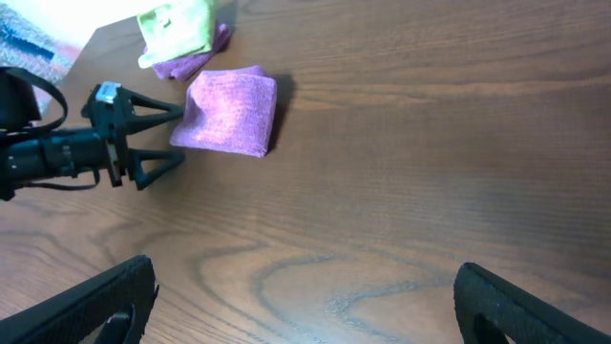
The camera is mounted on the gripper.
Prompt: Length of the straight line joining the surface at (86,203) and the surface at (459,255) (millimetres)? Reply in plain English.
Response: The segment joining the surface at (86,203) and the surface at (459,255) has a length of 580mm.

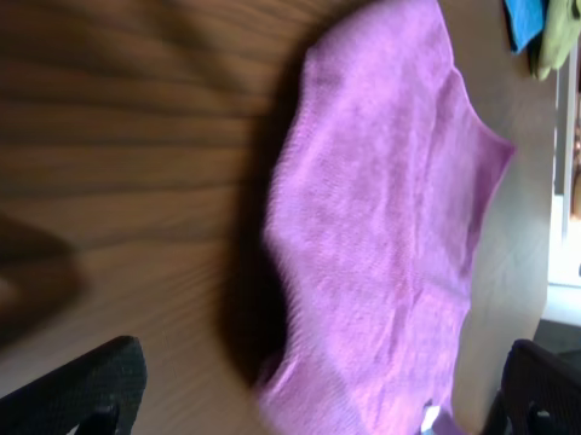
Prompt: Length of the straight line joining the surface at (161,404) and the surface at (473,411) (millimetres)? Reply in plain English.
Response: The segment joining the surface at (161,404) and the surface at (473,411) has a length of 457mm.

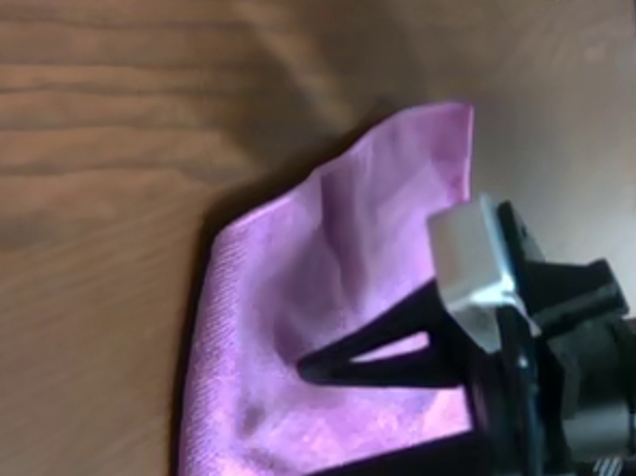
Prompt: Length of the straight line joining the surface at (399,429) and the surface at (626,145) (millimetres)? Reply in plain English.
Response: The segment joining the surface at (399,429) and the surface at (626,145) has a length of 645mm.

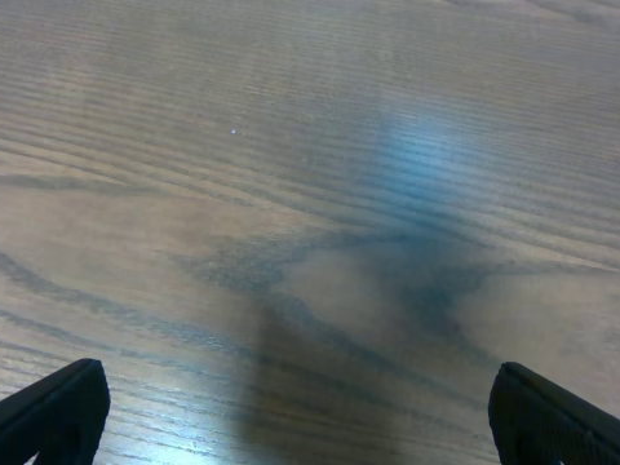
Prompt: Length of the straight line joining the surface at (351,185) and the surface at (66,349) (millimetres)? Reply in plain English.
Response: The segment joining the surface at (351,185) and the surface at (66,349) has a length of 170mm.

